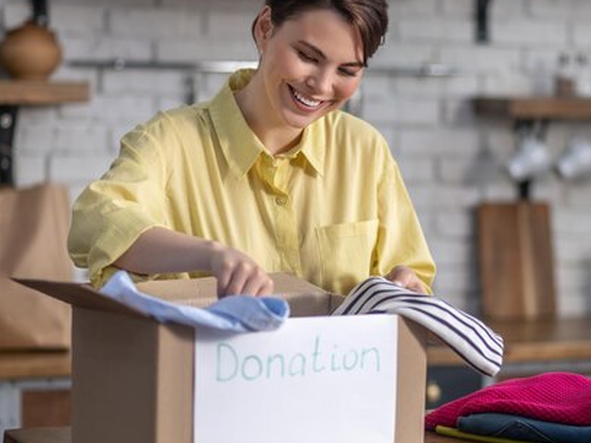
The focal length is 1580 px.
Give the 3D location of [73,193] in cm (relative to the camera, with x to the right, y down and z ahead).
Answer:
(-59, -8, 422)

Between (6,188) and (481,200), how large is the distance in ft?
4.68

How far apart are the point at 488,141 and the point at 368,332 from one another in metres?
2.78

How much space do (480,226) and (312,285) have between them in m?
2.48

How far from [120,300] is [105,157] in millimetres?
2507

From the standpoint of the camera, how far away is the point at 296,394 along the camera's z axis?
1.84m

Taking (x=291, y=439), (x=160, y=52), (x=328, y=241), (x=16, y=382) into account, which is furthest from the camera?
(x=160, y=52)

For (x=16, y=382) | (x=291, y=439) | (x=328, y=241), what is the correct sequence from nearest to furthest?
(x=291, y=439)
(x=328, y=241)
(x=16, y=382)

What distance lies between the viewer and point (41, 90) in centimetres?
398

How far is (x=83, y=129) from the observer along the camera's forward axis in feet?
13.9

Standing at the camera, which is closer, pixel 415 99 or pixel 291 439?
pixel 291 439

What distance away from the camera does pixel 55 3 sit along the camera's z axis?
4.20m

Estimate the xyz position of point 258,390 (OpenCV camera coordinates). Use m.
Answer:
(-0.04, 0.19, 1.82)

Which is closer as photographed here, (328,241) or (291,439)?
(291,439)

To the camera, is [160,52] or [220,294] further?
[160,52]

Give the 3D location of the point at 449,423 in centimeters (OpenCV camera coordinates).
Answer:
(22, 29, 228)

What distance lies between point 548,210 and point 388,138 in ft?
1.73

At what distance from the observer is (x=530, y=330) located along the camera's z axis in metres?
4.24

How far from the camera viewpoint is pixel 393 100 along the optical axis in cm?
448

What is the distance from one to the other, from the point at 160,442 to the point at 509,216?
2893 millimetres

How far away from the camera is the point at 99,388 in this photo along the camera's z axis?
190 centimetres

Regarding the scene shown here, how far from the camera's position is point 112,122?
4.24 m

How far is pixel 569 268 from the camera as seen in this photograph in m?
4.66
